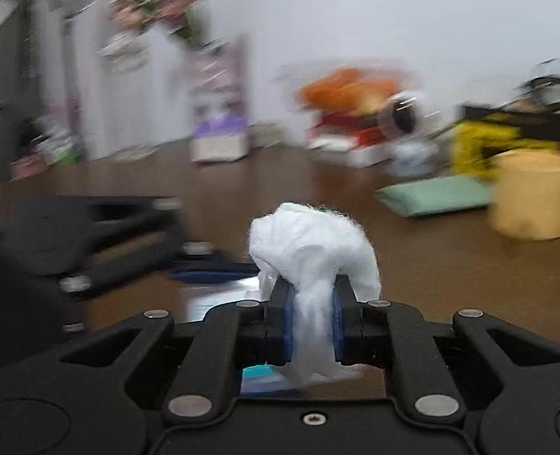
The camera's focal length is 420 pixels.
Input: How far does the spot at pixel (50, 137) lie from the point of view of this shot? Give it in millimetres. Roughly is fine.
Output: I'd estimate 2298 millimeters.
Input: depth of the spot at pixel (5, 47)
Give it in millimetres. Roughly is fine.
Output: Estimated at 2681 millimeters.
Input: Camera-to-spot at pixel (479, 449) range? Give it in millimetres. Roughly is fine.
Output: The spot at pixel (479, 449) sits about 46 millimeters away.
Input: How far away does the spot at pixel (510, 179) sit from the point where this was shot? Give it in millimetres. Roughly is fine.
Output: Roughly 393 millimeters.
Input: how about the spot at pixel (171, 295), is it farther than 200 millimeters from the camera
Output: yep
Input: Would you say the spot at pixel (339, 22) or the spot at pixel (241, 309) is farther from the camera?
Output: The spot at pixel (339, 22), it's more distant.
